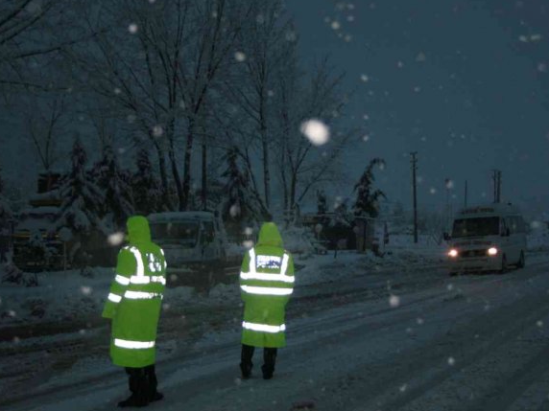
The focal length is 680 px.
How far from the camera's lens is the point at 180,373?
853 cm

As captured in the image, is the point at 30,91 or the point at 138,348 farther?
the point at 30,91

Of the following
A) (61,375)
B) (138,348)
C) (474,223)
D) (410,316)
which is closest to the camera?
(138,348)

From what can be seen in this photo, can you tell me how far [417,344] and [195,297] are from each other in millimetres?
9361

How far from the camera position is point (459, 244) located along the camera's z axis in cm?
2491

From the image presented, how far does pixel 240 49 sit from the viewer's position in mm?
30969

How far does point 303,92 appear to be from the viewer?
127 ft

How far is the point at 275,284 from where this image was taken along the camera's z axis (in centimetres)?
784

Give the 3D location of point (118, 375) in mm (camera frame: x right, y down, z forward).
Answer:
(-1928, 2109, 8556)

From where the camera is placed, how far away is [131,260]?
6768 mm

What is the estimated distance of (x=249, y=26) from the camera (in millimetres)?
32168

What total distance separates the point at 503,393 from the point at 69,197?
25.1 meters

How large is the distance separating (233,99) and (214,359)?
23.8 meters

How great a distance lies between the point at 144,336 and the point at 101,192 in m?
25.4

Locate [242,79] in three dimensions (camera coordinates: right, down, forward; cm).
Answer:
(-146, -579, 3132)

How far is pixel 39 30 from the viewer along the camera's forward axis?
63.2ft

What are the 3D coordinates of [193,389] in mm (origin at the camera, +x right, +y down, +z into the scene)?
(-898, 2051, 7608)

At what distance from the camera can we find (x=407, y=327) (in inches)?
476

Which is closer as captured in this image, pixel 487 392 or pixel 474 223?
pixel 487 392

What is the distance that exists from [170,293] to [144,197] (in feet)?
91.2

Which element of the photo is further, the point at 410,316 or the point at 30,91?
the point at 30,91

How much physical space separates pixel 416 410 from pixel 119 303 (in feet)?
10.1

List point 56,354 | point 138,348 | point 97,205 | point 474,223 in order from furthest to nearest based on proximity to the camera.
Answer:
point 97,205
point 474,223
point 56,354
point 138,348
